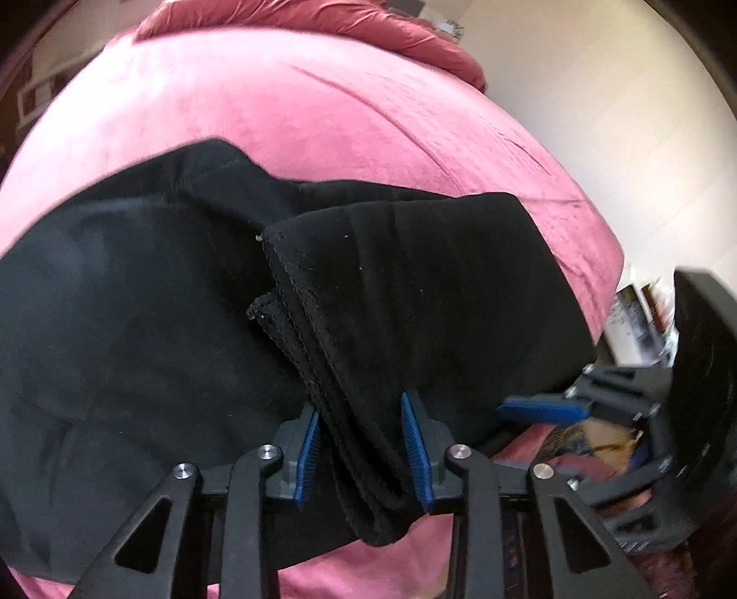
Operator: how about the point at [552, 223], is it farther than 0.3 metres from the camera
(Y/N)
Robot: Y.
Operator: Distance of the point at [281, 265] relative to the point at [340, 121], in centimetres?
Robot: 24.7 centimetres.
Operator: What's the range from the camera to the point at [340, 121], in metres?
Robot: 0.279 metres.
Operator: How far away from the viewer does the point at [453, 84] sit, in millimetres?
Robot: 752 millimetres.
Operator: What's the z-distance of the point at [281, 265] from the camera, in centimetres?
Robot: 14.8 centimetres.
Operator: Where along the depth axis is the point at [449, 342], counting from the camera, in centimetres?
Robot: 17.1 centimetres.
